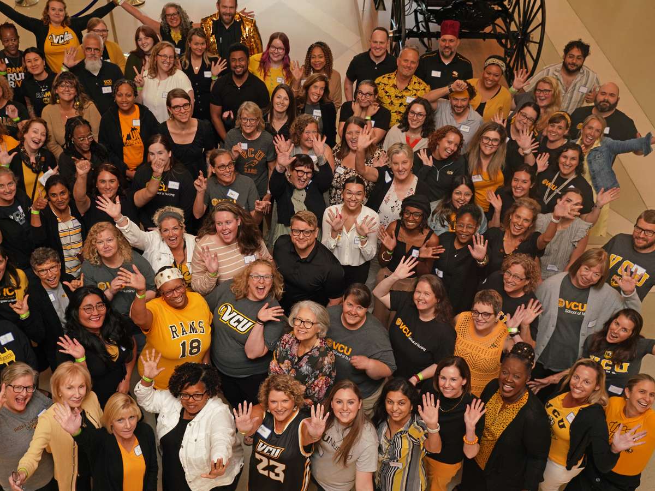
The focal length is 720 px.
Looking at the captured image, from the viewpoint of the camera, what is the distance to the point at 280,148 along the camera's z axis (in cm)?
588

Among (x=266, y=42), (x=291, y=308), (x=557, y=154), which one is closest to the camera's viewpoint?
(x=291, y=308)

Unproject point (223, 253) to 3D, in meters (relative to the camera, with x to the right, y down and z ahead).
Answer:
(-0.75, 0.06, 5.16)

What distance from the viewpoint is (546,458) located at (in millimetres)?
4341

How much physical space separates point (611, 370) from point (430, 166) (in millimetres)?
2202

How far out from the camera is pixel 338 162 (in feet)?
20.3

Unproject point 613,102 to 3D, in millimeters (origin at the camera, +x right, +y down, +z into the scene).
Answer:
(2649, -1323, 6772)

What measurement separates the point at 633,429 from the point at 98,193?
413cm

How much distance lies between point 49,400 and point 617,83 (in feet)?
28.0

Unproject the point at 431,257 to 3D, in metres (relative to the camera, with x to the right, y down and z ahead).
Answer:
(0.75, 0.09, 5.24)

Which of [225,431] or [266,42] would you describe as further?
[266,42]

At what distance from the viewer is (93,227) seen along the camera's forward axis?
4.90 m

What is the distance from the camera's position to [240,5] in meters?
11.0

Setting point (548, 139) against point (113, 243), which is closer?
point (113, 243)

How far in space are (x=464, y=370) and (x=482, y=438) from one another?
1.64ft

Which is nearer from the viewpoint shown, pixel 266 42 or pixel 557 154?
pixel 557 154

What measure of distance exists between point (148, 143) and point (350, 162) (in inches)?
66.5

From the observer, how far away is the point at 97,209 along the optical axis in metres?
5.59

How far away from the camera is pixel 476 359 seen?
15.3 ft

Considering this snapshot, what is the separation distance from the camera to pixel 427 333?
466 centimetres

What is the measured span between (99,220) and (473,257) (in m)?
2.88

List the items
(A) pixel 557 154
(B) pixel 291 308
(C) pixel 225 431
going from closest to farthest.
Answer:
(C) pixel 225 431
(B) pixel 291 308
(A) pixel 557 154

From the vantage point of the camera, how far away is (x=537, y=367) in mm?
5127
